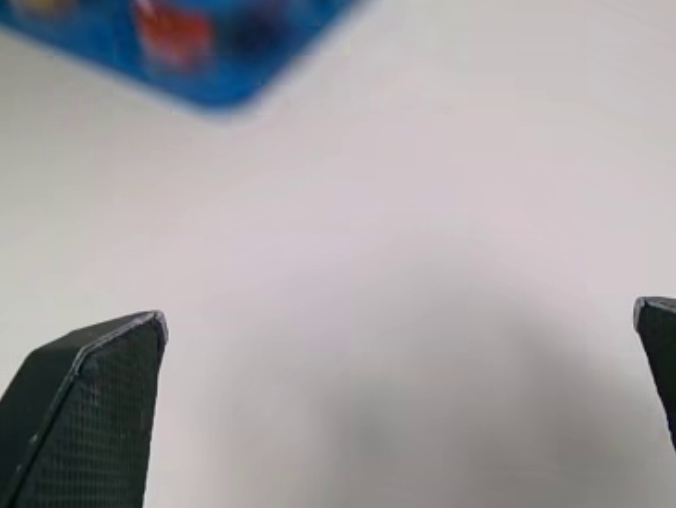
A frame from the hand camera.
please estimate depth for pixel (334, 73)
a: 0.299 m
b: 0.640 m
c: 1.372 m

a

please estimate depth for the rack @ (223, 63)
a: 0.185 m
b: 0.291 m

b

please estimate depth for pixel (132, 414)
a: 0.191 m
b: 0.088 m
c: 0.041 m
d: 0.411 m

b

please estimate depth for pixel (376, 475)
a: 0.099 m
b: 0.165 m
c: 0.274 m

b

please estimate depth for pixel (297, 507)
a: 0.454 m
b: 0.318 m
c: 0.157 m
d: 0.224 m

c

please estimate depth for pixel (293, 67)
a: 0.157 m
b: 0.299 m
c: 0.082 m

b

